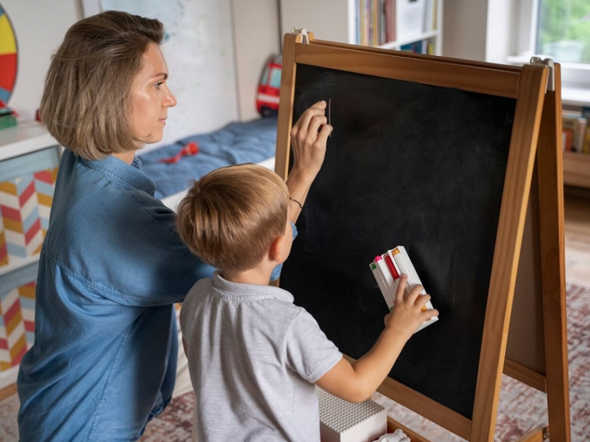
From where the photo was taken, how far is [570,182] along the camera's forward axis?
385cm

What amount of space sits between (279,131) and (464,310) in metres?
0.63

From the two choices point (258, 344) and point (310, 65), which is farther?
point (310, 65)

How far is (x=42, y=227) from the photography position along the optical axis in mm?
2652

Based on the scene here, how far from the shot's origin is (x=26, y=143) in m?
2.50

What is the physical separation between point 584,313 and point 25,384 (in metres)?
2.17

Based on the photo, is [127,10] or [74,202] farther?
[127,10]

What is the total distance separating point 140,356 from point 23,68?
191 cm

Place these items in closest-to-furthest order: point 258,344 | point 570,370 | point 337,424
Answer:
point 258,344 < point 337,424 < point 570,370

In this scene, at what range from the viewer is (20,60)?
2.93 meters

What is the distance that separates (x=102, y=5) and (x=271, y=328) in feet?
7.99

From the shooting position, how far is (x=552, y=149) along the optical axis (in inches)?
50.7

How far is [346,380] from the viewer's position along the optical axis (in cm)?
120

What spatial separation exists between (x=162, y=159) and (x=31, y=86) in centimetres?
68

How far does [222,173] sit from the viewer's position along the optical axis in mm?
1178

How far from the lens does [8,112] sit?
266 cm

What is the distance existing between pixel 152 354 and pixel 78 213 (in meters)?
0.35

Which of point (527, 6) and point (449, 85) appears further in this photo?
point (527, 6)

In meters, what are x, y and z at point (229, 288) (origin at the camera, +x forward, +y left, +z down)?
(1.20, 0.11, 0.11)

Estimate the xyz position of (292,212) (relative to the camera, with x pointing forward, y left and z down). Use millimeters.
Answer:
(1467, 6, -17)

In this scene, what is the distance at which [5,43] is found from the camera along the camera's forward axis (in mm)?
2865

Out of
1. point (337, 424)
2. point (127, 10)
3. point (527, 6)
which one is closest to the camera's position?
point (337, 424)

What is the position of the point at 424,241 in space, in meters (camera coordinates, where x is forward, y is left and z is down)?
(1.42, -0.25, 0.04)
